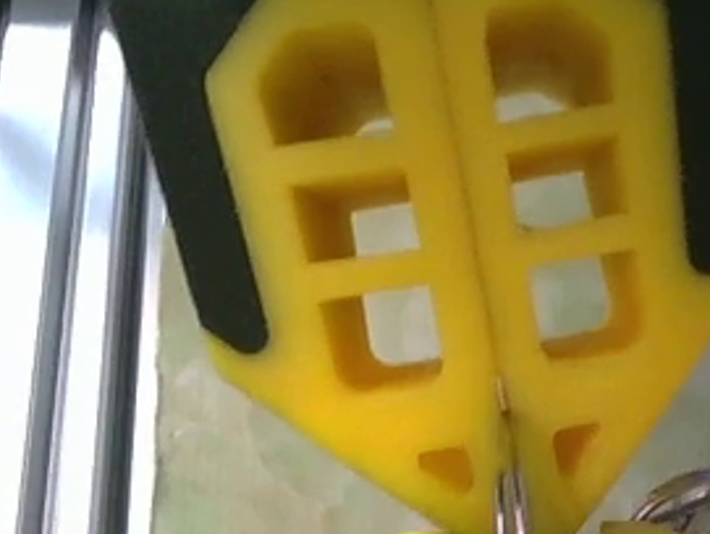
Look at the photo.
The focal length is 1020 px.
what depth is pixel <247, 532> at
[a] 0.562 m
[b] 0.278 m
b
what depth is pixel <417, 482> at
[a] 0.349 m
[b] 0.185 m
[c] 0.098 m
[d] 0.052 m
c
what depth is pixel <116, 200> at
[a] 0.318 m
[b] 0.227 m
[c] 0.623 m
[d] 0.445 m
a
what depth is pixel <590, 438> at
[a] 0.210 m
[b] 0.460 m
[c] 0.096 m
c
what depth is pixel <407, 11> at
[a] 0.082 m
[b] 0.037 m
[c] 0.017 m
a
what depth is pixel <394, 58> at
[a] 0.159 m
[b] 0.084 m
b
